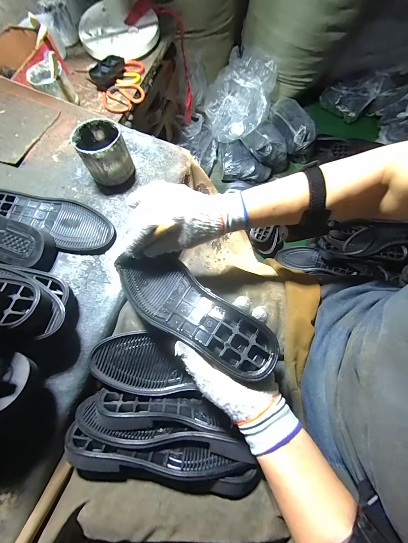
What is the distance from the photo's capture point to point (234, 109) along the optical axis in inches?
42.32

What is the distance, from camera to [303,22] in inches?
34.87

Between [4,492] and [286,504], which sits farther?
[4,492]

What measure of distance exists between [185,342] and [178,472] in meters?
0.17

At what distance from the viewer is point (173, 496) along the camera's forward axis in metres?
0.31

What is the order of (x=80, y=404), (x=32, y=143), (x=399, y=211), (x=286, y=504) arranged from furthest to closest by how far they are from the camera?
(x=32, y=143)
(x=80, y=404)
(x=399, y=211)
(x=286, y=504)

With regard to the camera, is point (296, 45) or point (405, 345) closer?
point (405, 345)

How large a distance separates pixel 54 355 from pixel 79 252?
0.595 feet

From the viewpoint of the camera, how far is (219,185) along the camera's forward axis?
112.8 cm

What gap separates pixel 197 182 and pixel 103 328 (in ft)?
1.23

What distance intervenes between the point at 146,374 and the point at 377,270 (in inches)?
34.94

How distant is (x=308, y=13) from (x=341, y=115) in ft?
1.83

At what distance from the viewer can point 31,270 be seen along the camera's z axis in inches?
13.96

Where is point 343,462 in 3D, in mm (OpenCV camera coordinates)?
(172, 237, 279)

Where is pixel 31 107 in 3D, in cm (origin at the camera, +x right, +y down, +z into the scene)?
(-41.9, -39.9, 54.9)

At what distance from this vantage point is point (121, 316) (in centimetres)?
39.1

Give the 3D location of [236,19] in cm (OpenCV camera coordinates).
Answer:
(16.0, -123.0, 109.8)

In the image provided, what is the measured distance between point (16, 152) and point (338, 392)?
766 mm

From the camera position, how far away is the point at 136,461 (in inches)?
11.80

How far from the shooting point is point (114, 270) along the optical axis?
405 mm

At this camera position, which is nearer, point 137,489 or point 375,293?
point 137,489

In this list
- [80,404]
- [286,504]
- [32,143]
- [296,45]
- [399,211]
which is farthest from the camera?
[296,45]

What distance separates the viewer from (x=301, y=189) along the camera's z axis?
0.31 metres
